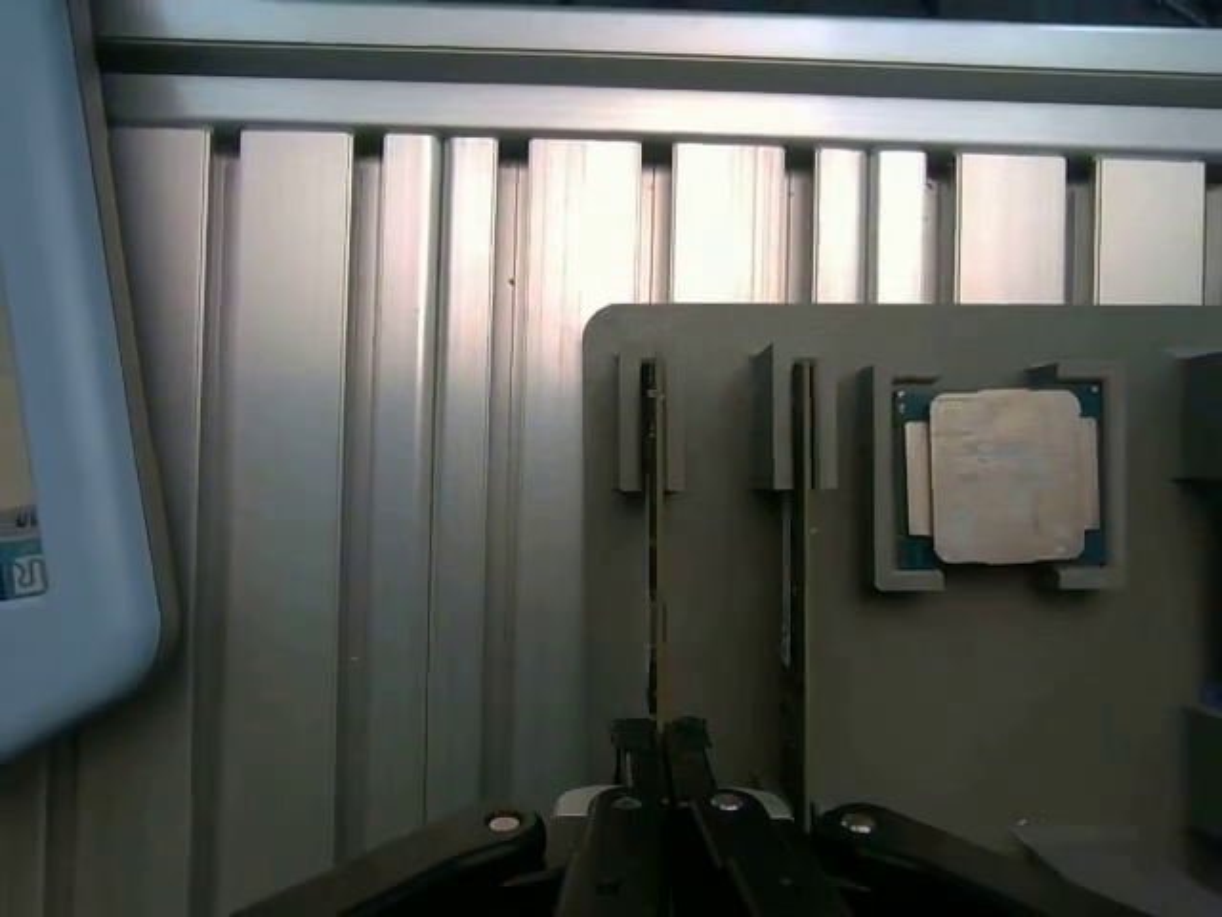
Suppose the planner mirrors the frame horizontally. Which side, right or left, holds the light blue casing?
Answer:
right
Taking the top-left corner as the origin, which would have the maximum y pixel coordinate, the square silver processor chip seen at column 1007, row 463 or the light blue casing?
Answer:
the light blue casing
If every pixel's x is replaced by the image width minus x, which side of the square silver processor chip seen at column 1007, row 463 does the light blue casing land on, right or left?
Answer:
right
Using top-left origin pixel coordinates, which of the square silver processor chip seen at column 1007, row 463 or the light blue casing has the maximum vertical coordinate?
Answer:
the light blue casing
